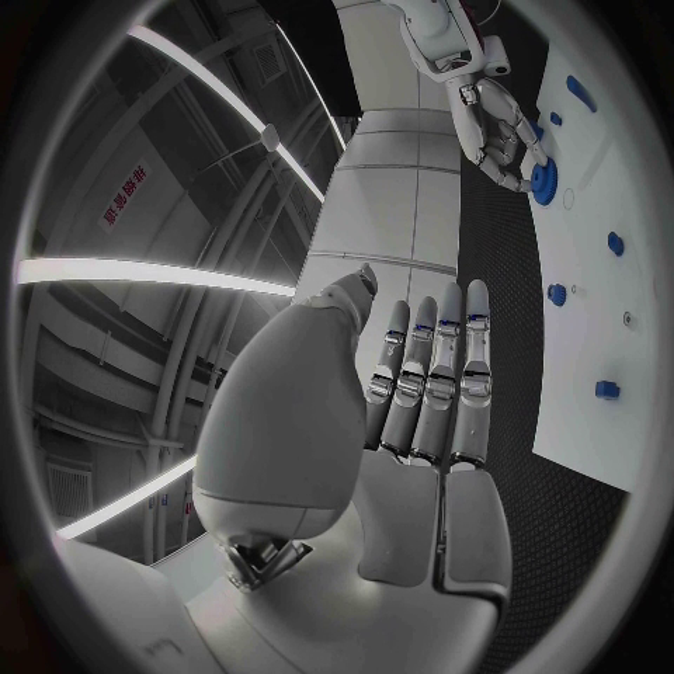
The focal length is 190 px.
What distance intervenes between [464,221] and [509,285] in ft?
1.137

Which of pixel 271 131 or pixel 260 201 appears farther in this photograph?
pixel 260 201

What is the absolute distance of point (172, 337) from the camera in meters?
1.551

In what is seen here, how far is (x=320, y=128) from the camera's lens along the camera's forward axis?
296.1 cm

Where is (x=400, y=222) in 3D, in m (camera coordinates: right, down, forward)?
(0.447, -0.684, 1.260)

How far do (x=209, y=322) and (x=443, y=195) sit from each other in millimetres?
2612

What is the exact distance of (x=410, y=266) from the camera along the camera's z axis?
1152mm

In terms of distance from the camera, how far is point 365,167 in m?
1.561

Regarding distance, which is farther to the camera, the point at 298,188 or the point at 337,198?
the point at 298,188

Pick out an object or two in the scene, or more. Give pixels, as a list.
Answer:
- gear (544, 177)

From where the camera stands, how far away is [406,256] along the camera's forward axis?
3.868 ft

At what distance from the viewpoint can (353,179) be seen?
1554 millimetres

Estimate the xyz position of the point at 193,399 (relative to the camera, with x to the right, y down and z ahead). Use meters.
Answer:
(-1.836, 0.610, 1.919)

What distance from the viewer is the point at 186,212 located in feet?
4.745

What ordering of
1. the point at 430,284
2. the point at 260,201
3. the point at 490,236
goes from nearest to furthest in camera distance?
the point at 490,236, the point at 430,284, the point at 260,201

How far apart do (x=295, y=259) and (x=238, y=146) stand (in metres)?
1.807

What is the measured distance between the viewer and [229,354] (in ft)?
8.465

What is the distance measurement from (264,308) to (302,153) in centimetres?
232.7
